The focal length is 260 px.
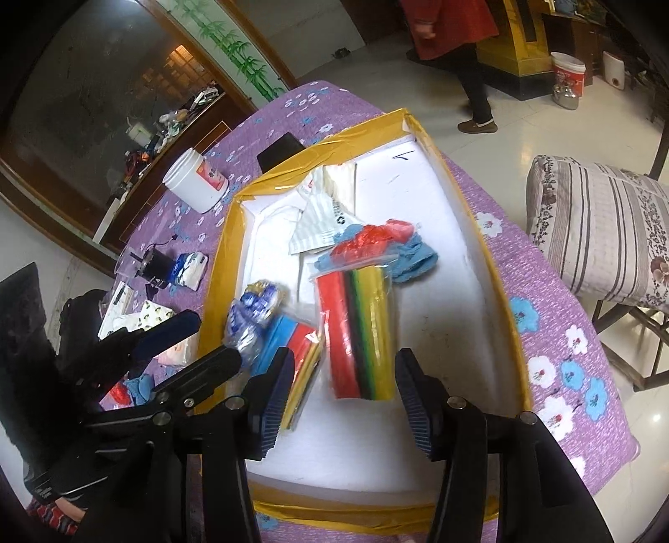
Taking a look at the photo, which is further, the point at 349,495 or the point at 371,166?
the point at 371,166

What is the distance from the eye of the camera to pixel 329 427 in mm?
162

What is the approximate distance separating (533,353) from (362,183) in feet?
0.693

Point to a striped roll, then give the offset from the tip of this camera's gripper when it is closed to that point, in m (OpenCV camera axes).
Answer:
(360, 330), offset (0.010, -0.012, 0.021)

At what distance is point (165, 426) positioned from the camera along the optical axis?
0.200 feet

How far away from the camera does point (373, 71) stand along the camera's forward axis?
7.094 feet

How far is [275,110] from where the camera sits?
527 millimetres

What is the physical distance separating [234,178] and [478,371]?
483 mm

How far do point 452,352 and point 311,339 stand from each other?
96mm

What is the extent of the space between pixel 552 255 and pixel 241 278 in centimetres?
44.9

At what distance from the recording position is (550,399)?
0.101 metres

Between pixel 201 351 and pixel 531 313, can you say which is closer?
pixel 531 313

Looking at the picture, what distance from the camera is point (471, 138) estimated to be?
3.850 ft

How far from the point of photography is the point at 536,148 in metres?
0.964

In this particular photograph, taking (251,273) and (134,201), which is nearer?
(251,273)

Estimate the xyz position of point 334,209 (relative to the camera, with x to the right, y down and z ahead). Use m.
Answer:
(-0.005, -0.061, 0.194)

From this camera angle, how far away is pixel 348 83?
2.214m

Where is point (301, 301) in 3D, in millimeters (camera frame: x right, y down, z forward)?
(-34, 11, 218)
